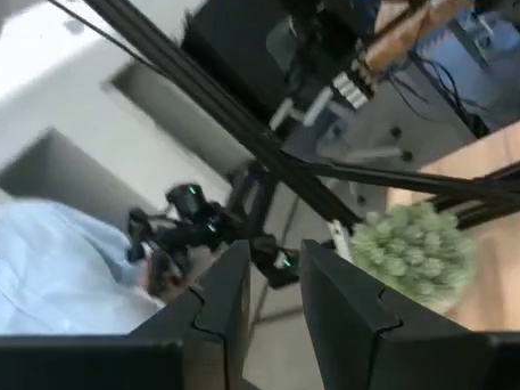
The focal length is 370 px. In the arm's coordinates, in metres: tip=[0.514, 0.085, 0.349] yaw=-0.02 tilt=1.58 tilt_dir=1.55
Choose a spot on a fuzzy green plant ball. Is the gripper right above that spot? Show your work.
Fuzzy green plant ball: at (411, 249)
Going straight down, the gripper lands: below the picture
Gap right in the picture ≈ 0.007 m
Gap up in the picture ≈ 0.281 m
Picture right, in the arm's axes = (cos(yaw), sin(yaw)) = (cos(-0.02), sin(-0.02)) = (1.000, -0.020)
Picture up, in the arm's axes = (-sin(yaw), cos(yaw)) = (0.020, 1.000)
Move = gap right × picture right + gap up × picture up = 0.007 × (1.000, -0.020) + 0.281 × (0.020, 1.000) = (0.013, 0.281) m
Target = tip + move = (0.514, 0.085) + (0.013, 0.281) = (0.527, 0.366) m
Distance to move = √(0.013² + 0.281²) = 0.281 m
Lined up (within 0.02 m)? 0.281 ≥ 0.02, so no
